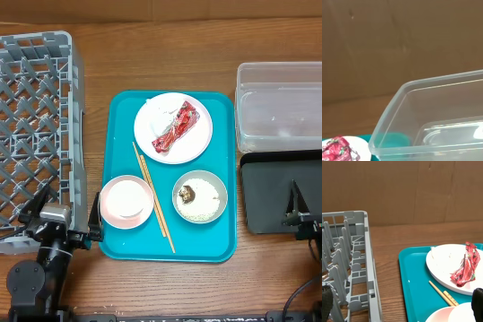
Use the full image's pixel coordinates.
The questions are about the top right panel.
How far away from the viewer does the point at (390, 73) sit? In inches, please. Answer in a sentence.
From where the picture was taken, the point at (390, 73) is about 25.4 in away.
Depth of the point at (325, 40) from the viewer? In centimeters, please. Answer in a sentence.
Along the camera's viewing axis, the point at (325, 40) is 64.7 cm out.
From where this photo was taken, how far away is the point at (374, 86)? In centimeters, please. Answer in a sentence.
The point at (374, 86) appears at a camera distance of 67.4 cm.
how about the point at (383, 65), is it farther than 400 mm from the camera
yes
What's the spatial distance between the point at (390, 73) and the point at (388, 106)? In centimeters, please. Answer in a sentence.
The straight-line distance between the point at (390, 73) and the point at (388, 106) is 29.7 cm.
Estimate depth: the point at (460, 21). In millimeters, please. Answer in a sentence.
The point at (460, 21) has a depth from the camera of 546 mm.
